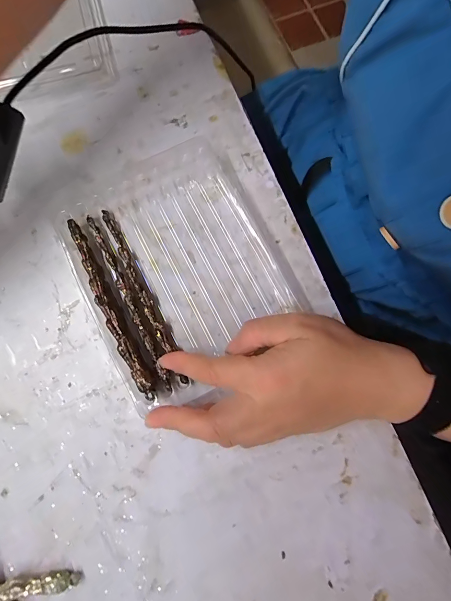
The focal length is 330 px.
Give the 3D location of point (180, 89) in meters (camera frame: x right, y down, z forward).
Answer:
(-0.042, -0.194, 0.300)

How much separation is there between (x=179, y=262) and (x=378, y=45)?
0.19 meters

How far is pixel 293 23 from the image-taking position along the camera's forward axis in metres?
1.20

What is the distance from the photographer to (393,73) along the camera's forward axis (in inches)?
7.29

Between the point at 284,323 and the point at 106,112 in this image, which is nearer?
the point at 284,323

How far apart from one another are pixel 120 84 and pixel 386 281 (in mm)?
320

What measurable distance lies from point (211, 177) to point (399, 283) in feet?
0.69

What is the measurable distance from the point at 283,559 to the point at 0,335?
0.27 metres

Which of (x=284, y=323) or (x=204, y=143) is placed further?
(x=204, y=143)

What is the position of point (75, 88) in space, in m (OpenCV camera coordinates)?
(-0.138, -0.195, 0.301)

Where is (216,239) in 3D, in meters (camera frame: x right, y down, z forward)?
(-0.008, -0.051, 0.274)

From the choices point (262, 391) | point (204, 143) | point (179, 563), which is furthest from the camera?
point (204, 143)

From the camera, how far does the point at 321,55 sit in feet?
3.88

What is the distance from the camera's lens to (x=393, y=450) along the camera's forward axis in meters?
0.24

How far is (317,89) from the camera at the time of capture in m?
0.40

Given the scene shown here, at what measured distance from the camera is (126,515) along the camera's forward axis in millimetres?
232

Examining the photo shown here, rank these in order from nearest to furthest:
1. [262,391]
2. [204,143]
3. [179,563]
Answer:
[262,391], [179,563], [204,143]

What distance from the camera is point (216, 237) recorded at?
27.4 cm

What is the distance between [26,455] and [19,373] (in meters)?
0.06

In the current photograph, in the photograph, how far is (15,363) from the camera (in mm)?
253

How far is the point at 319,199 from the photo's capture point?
35.3cm

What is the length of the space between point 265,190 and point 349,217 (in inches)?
4.15
